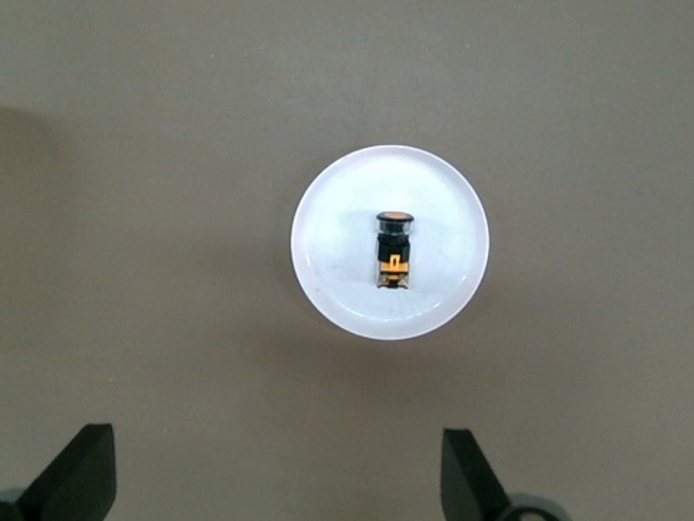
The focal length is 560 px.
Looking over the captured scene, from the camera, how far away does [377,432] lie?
580mm

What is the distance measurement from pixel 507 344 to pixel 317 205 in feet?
0.76

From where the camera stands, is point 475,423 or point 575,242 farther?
point 475,423

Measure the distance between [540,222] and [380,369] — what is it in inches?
8.33

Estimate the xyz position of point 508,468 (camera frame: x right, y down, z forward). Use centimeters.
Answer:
(16.4, 21.1, 57.9)

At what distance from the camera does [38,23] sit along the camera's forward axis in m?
0.52

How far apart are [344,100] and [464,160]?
12.7 cm

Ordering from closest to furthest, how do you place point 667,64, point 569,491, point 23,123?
point 667,64, point 23,123, point 569,491

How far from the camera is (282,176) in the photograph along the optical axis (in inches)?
21.26

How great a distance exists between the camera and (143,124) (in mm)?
537

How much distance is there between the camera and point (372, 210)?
0.54 m

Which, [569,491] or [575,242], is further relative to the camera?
[569,491]

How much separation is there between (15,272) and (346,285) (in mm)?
349

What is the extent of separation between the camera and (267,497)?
0.60 metres

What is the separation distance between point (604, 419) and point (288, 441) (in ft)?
1.04

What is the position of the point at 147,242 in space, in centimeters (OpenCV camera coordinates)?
(-20.3, -1.8, 55.7)

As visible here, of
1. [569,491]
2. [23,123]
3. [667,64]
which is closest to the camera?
[667,64]

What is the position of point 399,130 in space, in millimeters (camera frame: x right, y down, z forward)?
(50, -124, 527)

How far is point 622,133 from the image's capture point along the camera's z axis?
519 millimetres

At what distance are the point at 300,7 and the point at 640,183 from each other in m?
0.36

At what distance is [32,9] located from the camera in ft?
1.71

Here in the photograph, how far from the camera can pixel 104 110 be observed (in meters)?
0.54

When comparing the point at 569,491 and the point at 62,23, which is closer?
the point at 62,23
